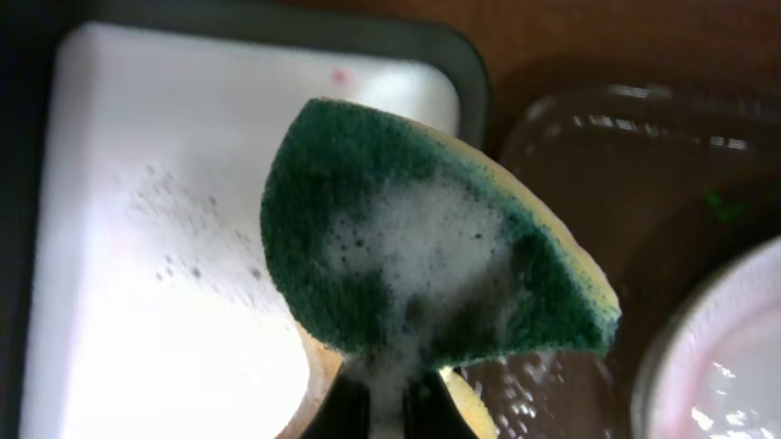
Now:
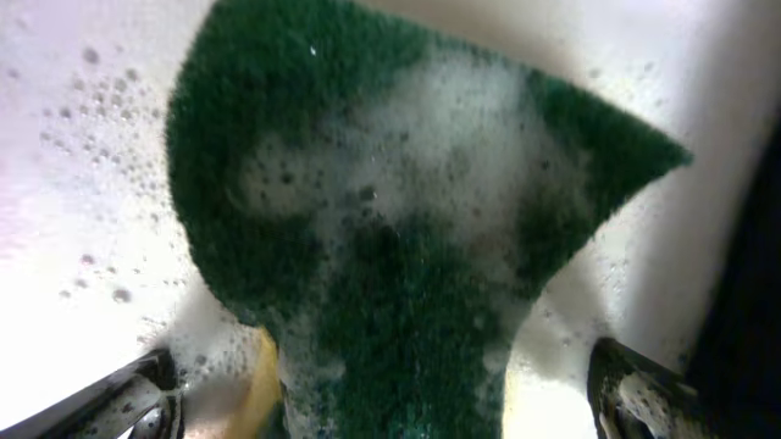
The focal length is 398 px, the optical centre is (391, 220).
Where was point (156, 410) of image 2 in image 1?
moved
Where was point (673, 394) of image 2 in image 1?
on the gripper
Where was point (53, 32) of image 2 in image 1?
[134, 163]
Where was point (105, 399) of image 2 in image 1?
on the gripper
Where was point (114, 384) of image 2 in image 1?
on the gripper
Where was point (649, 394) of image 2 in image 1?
on the gripper
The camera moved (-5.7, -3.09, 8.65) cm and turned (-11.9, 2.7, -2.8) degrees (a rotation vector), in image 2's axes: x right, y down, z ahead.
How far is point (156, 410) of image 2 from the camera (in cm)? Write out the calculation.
In image 1: it moved, so can't triangulate
Depth ~ 8.2 cm
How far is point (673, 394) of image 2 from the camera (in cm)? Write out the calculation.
In image 1: it moves with the camera, so can't triangulate
Depth ~ 6.6 cm
